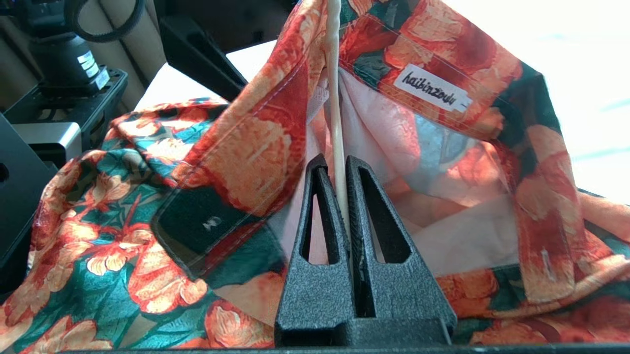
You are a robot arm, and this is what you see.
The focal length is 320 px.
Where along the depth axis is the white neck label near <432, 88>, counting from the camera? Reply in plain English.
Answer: I'd say 16 cm.
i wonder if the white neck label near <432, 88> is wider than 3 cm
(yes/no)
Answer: no
